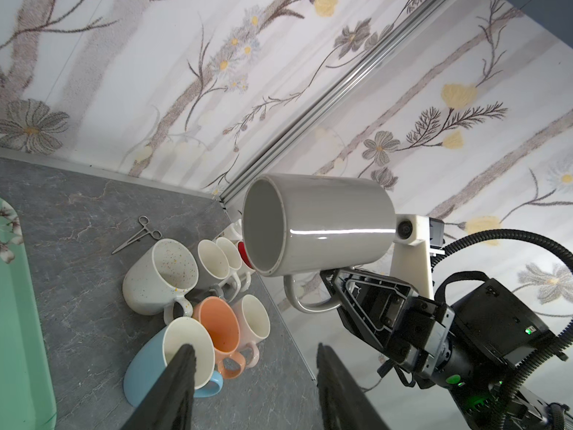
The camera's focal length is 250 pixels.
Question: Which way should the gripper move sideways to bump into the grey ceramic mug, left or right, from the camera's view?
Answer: right

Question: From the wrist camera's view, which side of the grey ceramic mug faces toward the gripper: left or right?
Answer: left

